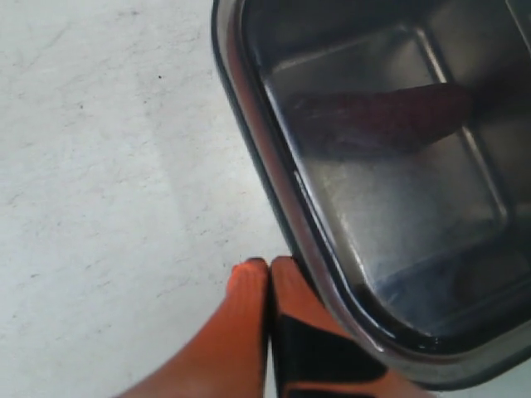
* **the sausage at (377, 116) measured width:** 3.0cm
